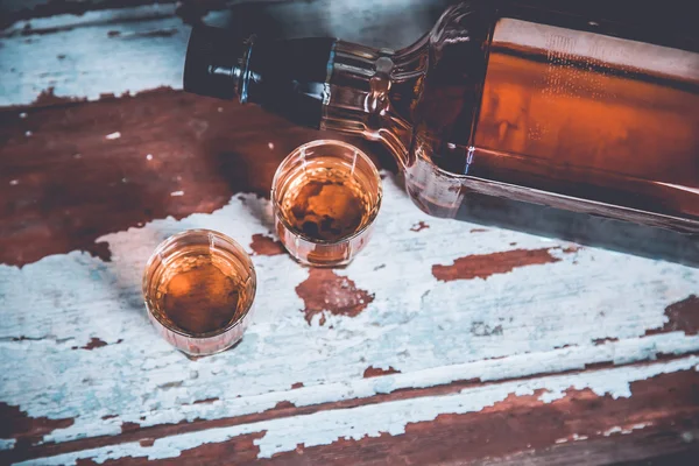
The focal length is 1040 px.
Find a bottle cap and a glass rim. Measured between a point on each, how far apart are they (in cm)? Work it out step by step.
Bottle cap: pixel (213, 62), depth ≈ 43.3 cm
Glass rim: pixel (171, 241), depth ≈ 47.4 cm
Offset across the image ≈ 7.9 cm
Depth offset = 47.4 − 43.3 = 4.1 cm
Straight-line distance = √(offset across the image² + depth offset²) = √(7.9² + 4.1²) = 8.9 cm
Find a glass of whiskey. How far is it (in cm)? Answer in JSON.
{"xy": [325, 202], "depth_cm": 49.8}
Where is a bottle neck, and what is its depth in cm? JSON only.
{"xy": [315, 83], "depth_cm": 43.6}
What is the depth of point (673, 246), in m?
0.504
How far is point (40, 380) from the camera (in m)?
0.484
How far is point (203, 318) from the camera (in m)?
0.482
